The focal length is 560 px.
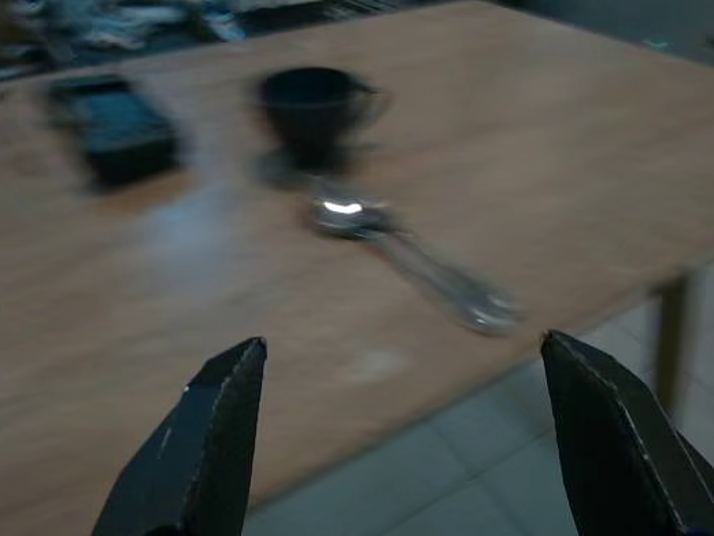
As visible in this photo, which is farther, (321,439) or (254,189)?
(254,189)

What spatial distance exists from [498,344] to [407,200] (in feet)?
0.52

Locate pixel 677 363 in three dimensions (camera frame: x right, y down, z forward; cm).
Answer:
(40.8, 12.2, 70.3)

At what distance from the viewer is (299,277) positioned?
0.37 metres

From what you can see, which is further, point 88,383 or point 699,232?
point 699,232

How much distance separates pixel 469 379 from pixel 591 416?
8.58 inches

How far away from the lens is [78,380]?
0.979ft

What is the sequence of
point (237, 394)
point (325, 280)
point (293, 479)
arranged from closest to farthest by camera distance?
point (237, 394)
point (293, 479)
point (325, 280)

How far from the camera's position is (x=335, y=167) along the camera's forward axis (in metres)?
0.48

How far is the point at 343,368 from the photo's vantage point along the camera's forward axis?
12.06 inches

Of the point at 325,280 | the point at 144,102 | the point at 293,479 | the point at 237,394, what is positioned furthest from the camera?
the point at 144,102

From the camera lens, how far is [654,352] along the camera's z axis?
71.2 centimetres

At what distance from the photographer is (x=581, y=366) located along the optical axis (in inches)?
3.62

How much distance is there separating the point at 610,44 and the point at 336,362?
69.3cm

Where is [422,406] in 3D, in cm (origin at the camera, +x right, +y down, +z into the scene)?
(3.4, 7.0, 28.5)

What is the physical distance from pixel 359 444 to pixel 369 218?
19.0 cm

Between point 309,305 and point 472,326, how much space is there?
100 millimetres

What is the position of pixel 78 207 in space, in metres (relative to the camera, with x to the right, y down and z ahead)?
(-0.213, -0.046, 0.432)

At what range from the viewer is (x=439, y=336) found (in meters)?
0.33

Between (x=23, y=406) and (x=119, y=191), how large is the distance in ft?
0.70

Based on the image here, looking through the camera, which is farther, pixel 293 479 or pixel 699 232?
pixel 699 232

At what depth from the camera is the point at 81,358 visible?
31.1cm

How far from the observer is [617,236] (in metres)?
0.41
